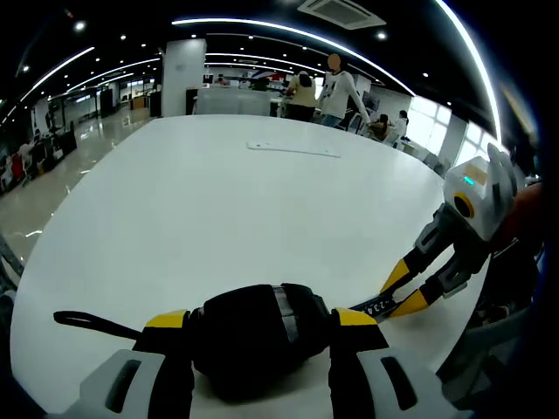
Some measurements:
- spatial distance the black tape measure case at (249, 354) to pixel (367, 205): 33 centimetres
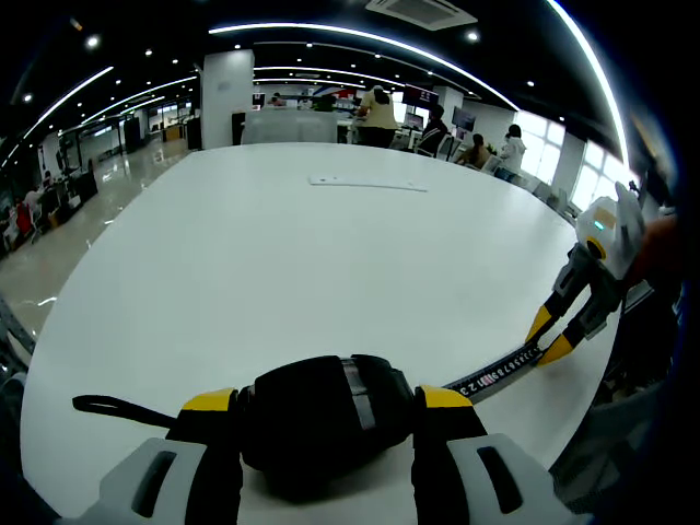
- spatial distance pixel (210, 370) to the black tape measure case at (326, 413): 13 centimetres
